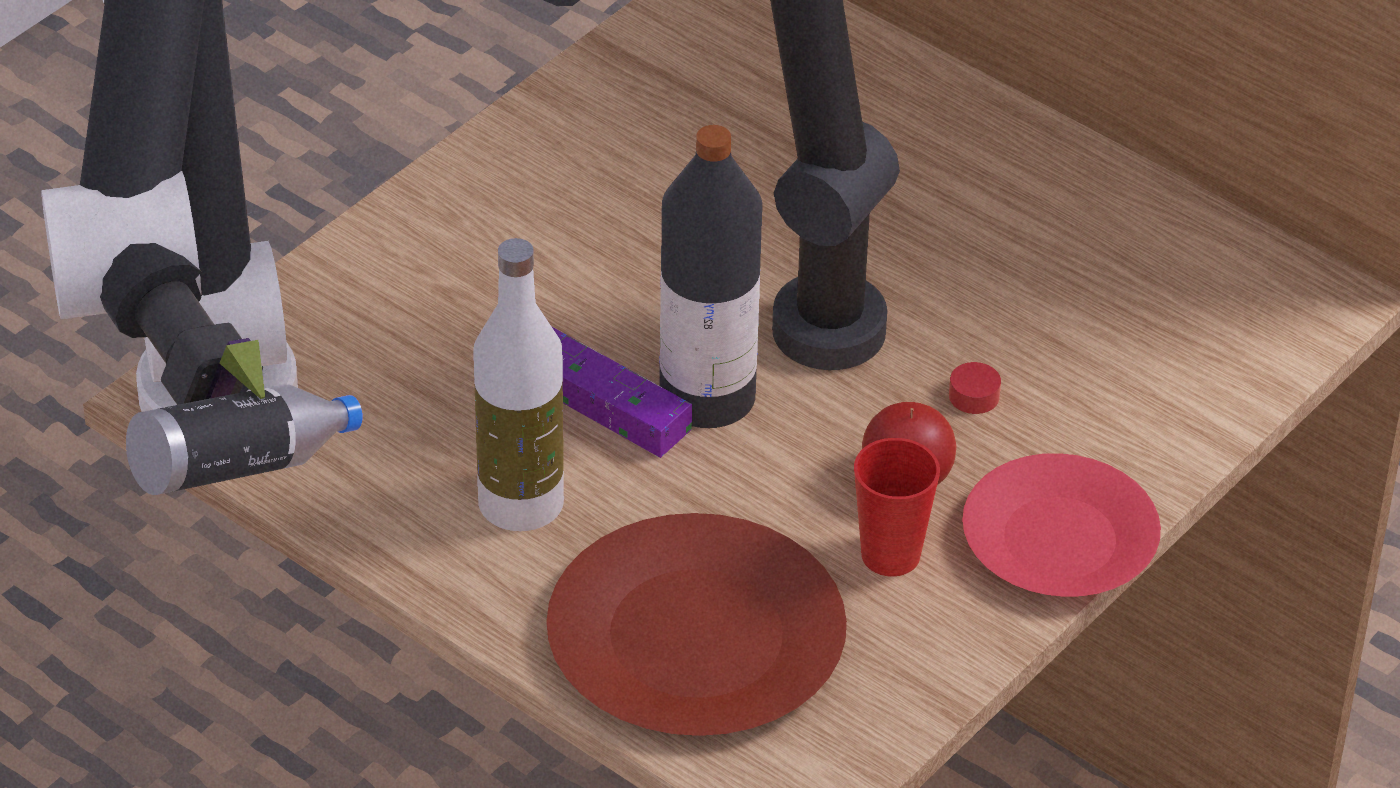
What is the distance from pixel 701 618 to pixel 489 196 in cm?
58.4

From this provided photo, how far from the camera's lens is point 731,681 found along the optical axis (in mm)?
3470

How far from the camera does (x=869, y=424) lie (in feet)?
11.87

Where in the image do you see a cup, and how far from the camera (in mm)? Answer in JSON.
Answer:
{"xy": [894, 503], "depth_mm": 3486}

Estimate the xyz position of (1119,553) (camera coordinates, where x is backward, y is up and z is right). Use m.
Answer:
(-3.580, -0.140, 0.368)

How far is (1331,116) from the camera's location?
3769mm

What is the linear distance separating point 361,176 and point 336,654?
2.713 feet

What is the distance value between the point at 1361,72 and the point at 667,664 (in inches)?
33.50

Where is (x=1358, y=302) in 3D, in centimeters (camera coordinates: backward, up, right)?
(-382.5, 8.6, 61.8)

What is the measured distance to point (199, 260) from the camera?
3.57m

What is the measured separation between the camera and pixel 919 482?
3.55m

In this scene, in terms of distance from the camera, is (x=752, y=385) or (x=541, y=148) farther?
(x=541, y=148)

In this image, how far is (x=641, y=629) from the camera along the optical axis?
11.518ft

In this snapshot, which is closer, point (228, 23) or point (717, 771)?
point (717, 771)

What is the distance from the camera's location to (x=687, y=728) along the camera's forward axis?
3.42 meters

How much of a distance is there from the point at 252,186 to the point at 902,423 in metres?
1.84

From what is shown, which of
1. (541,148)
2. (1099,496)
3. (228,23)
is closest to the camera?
(1099,496)

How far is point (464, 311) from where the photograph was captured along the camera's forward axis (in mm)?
3797
